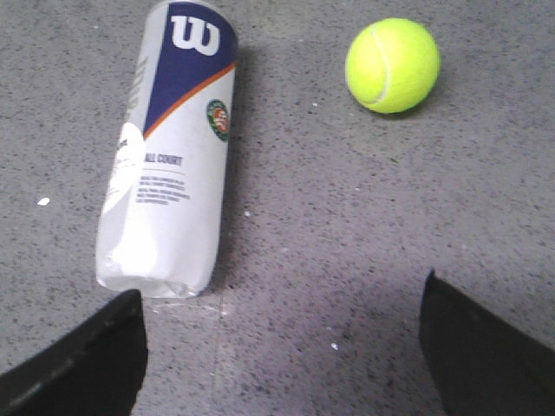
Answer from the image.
Give the depth of the can relative to the camera. Roughly is fine.
approx. 25 cm

Estimate the tennis ball's real width, not how big it looks in the image. Roughly is fine.
approx. 7 cm

Say the depth of the tennis ball. Roughly is fine.
approx. 29 cm

